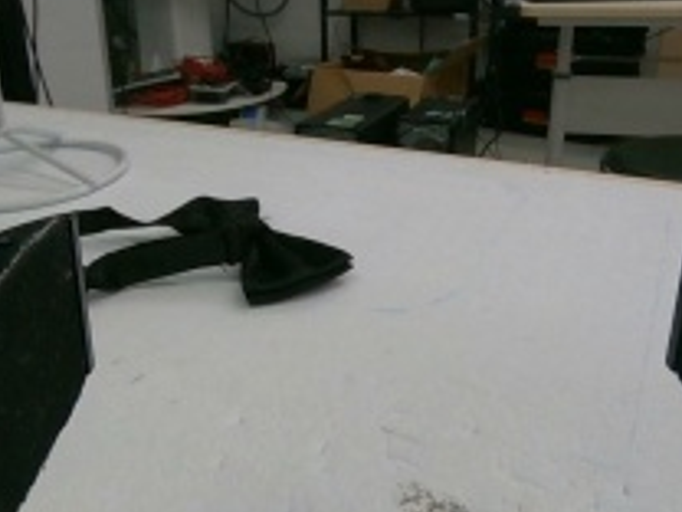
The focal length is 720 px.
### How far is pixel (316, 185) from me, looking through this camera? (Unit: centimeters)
41.6cm

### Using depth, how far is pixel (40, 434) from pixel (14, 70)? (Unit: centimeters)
127.1cm

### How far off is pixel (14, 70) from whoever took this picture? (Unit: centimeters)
118.7cm

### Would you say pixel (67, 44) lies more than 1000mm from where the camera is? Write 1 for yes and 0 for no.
1

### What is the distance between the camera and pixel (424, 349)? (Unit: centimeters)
25.3cm

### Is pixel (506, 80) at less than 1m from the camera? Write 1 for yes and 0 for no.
0

